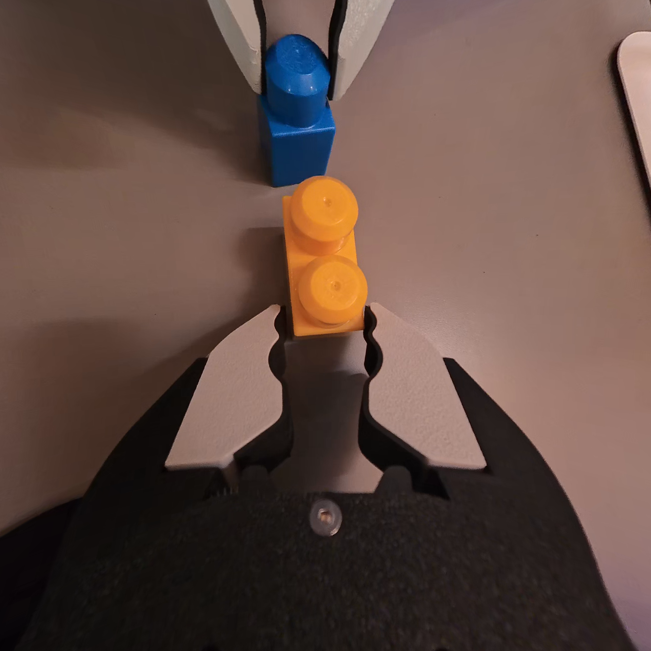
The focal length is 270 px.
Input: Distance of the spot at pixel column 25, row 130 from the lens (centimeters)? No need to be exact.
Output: 14
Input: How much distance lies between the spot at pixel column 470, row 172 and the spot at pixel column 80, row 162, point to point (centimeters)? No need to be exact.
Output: 23
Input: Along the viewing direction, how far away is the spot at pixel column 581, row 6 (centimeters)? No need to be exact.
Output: 21
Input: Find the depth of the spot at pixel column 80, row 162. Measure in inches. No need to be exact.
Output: 6
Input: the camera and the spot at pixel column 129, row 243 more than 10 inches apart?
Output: No.
